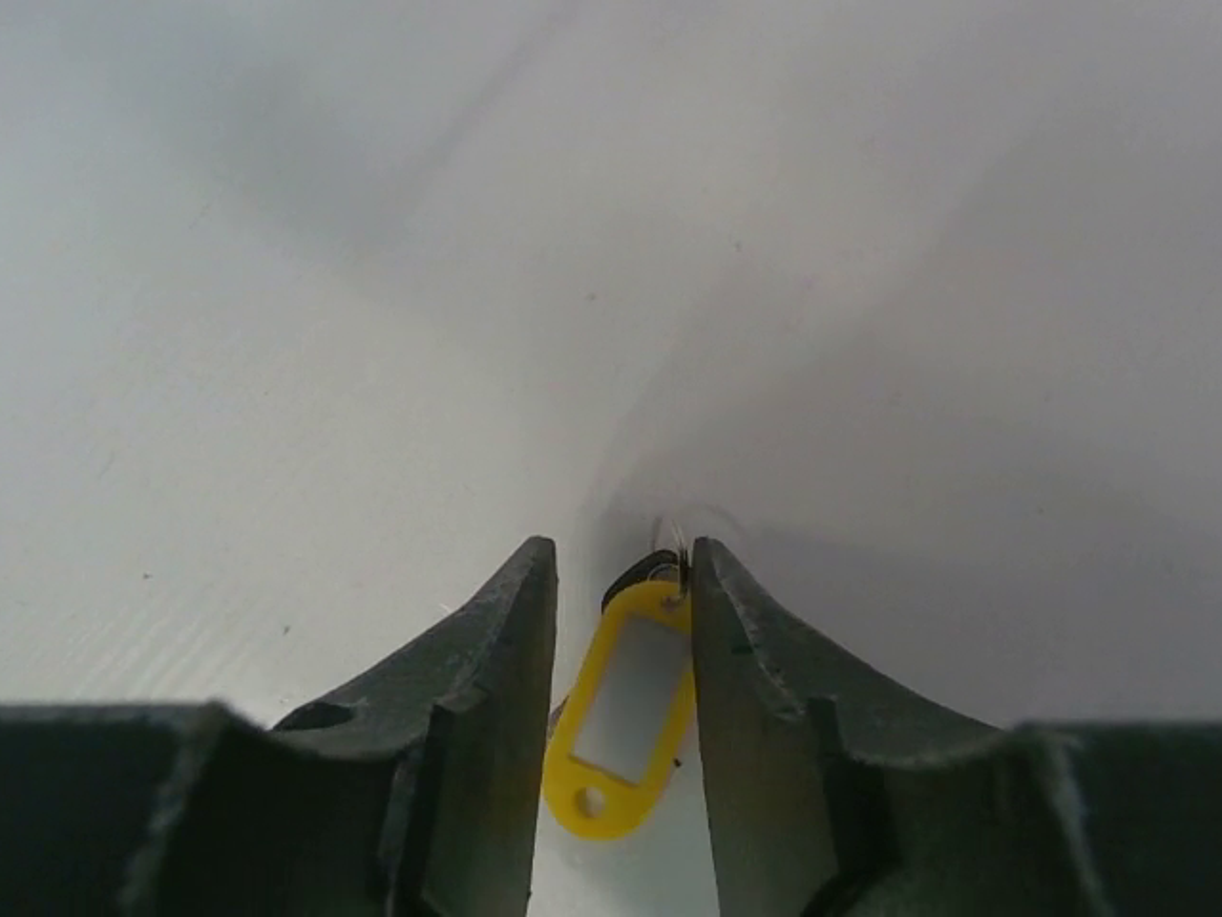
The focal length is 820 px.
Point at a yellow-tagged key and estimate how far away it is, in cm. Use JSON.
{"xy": [610, 772], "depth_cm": 15.2}
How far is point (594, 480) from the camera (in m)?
0.17
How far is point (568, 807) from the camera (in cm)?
15.0
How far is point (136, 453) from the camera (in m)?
0.19
